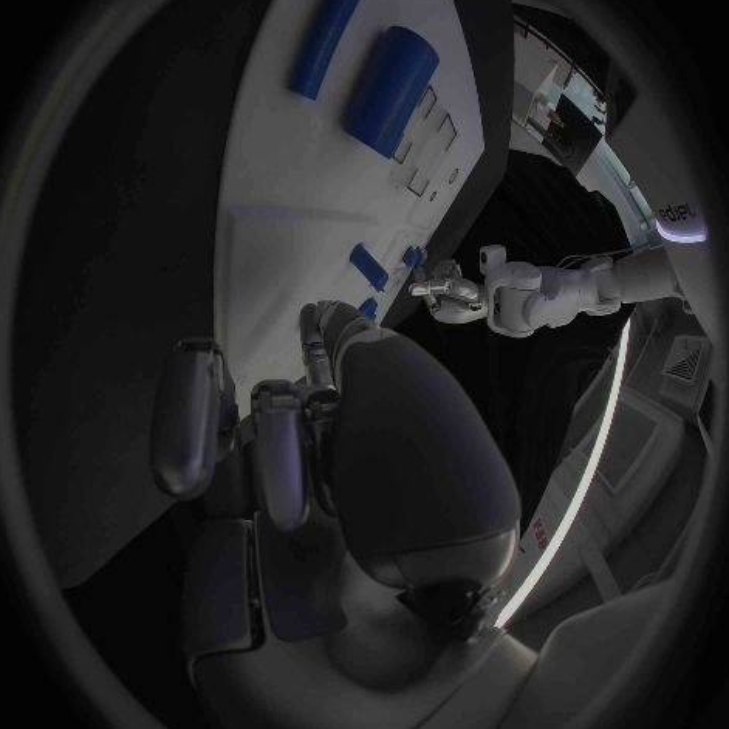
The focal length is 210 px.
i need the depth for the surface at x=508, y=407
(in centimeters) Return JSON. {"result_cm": 84.3}
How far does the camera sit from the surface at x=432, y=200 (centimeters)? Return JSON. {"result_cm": 24.2}
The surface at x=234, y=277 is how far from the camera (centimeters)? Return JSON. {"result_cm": 9.5}
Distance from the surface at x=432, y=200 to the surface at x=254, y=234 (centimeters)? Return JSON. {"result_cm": 24.7}
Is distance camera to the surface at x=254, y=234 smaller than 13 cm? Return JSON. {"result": true}
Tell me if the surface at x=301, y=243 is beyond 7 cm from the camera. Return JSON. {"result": true}
